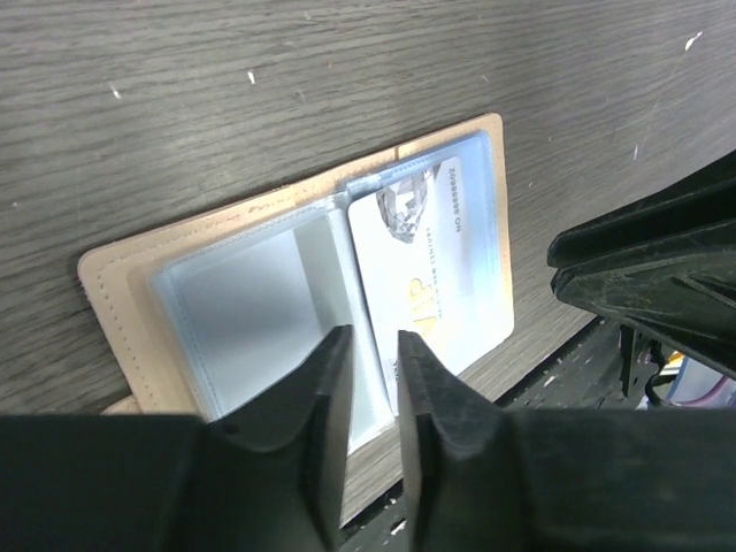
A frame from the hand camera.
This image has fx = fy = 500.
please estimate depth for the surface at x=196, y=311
roughly 139 millimetres

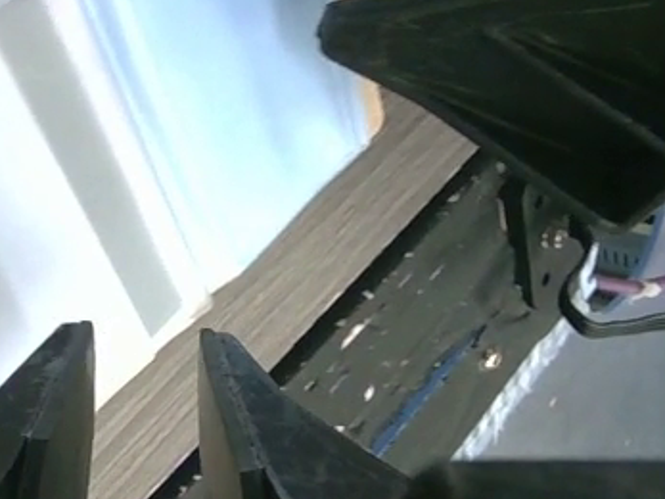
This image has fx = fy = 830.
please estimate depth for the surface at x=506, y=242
roughly 345 millimetres

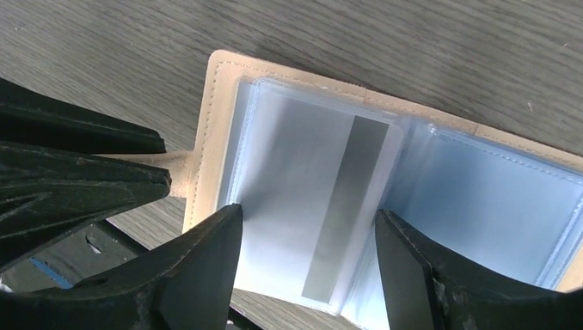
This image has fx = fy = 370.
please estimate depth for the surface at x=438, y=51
roughly 133 millimetres

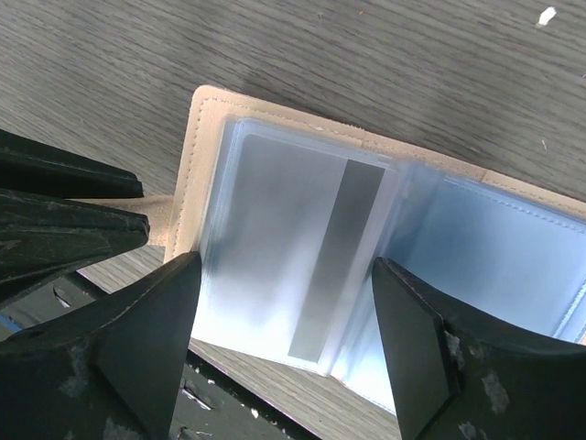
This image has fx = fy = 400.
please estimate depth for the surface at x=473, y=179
roughly 133 millimetres

